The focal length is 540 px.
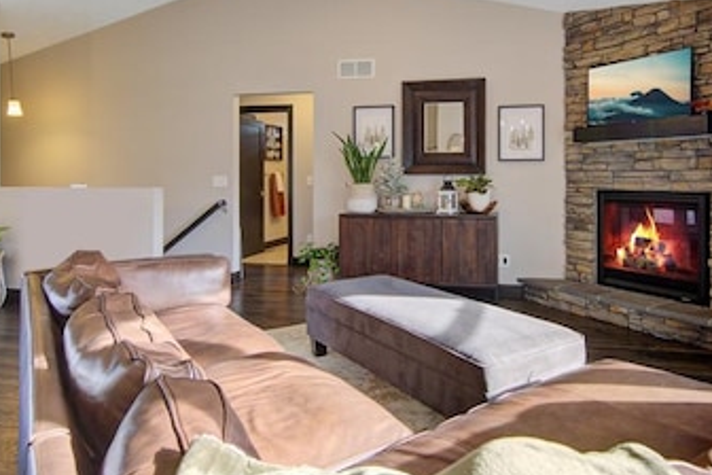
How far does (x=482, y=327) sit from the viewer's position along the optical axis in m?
2.50

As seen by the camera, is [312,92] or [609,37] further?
[312,92]

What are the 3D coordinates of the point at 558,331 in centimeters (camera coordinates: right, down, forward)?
(93, 42, 241)

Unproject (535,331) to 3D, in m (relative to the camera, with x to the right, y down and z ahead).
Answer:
(0.82, 0.42, 2.41)

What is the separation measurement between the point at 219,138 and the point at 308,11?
5.66ft

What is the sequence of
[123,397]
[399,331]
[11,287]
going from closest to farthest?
1. [123,397]
2. [399,331]
3. [11,287]

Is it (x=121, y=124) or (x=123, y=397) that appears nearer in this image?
(x=123, y=397)

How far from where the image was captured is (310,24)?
5664 mm

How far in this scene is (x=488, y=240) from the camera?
4.85 meters

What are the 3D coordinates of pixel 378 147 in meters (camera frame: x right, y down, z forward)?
(0.26, -0.94, 5.47)

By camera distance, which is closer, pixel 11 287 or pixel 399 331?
pixel 399 331

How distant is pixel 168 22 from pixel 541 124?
433 centimetres

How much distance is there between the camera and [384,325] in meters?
2.71

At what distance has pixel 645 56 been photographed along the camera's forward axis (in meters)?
4.04

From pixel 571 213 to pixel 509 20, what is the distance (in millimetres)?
1934

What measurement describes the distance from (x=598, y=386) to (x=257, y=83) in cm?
508

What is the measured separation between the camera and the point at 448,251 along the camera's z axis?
4970mm

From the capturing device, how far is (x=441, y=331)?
2.47 meters

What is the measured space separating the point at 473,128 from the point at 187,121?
3.26 meters

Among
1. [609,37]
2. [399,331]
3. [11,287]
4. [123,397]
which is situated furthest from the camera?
[11,287]

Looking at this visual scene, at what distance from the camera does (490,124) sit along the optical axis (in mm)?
5079

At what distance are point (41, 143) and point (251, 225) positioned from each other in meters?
2.63

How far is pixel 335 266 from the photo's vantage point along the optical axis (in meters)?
5.52
